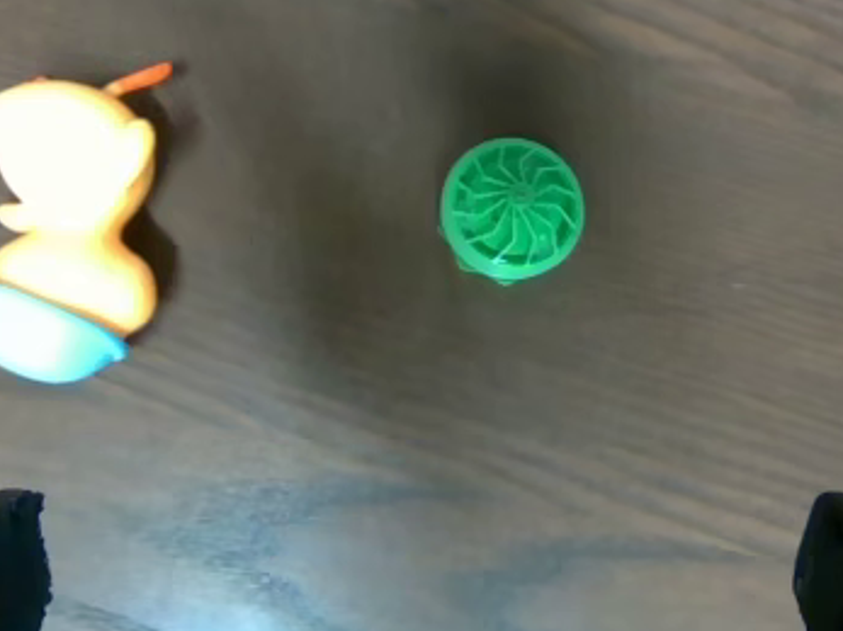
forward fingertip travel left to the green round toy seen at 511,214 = 19 cm
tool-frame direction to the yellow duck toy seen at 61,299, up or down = down
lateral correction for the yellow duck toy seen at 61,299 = 11 cm left
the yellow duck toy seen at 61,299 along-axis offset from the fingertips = 15 cm
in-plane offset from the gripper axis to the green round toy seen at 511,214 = 4 cm right, 4 cm down
